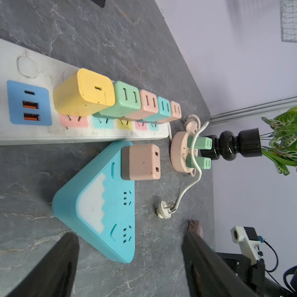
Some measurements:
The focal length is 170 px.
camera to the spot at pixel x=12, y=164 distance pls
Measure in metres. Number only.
0.138
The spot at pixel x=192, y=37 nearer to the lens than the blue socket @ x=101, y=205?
Nope
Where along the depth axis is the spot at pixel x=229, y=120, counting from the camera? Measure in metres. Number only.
0.899
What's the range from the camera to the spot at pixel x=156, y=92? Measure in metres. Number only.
0.399
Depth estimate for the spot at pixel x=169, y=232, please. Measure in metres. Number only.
0.373
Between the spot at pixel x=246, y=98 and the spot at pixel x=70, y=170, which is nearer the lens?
spot at pixel x=70, y=170
